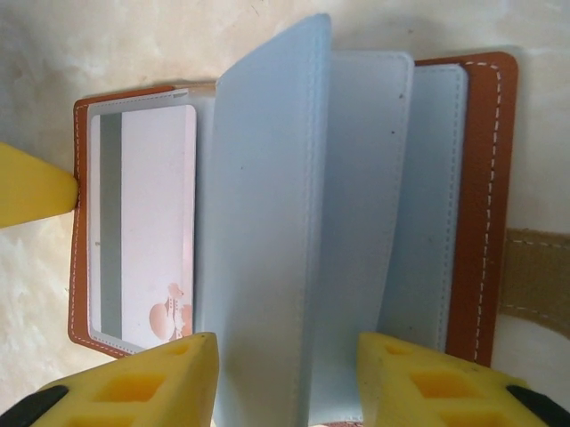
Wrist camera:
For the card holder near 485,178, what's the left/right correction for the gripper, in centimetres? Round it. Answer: right: 5
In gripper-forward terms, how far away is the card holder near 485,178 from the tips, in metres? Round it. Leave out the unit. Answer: 0.01
